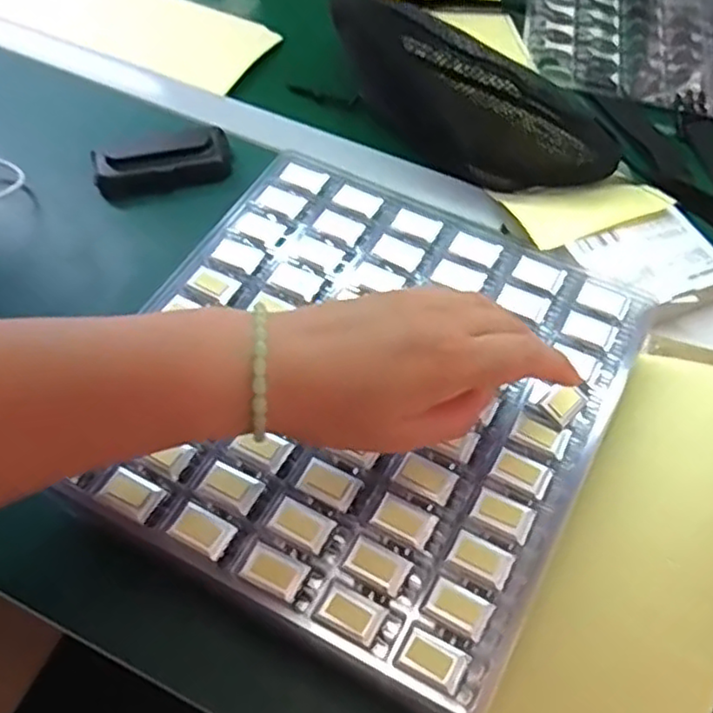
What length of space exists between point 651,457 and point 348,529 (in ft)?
0.603

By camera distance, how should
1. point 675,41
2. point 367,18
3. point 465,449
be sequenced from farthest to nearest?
point 675,41
point 367,18
point 465,449

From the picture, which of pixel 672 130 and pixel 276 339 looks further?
pixel 672 130

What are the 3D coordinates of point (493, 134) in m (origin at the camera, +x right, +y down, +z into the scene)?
(0.106, -0.169, 0.540)

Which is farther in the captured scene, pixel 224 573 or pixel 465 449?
pixel 465 449

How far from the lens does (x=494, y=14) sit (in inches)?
27.32

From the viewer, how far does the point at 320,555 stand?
330mm

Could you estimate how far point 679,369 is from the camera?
41.9 centimetres

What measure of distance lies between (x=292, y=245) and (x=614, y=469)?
23.9cm

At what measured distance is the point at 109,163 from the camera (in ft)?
1.873

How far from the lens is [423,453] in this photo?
35.7 centimetres

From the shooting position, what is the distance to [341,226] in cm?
45.4

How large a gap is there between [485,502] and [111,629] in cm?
23.6

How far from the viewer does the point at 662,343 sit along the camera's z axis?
1.560 feet

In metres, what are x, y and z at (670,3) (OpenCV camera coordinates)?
(0.306, -0.342, 0.688)

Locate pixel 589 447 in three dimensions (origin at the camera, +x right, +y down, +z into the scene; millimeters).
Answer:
(127, 50, 369)

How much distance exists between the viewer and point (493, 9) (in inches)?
27.39

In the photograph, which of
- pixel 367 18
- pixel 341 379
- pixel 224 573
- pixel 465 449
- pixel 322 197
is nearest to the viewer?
pixel 341 379

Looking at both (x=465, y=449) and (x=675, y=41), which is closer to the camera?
(x=465, y=449)

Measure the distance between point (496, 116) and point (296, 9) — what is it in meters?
0.324

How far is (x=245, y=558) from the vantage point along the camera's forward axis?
12.97 inches

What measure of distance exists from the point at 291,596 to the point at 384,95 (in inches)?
17.68

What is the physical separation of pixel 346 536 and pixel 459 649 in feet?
0.248
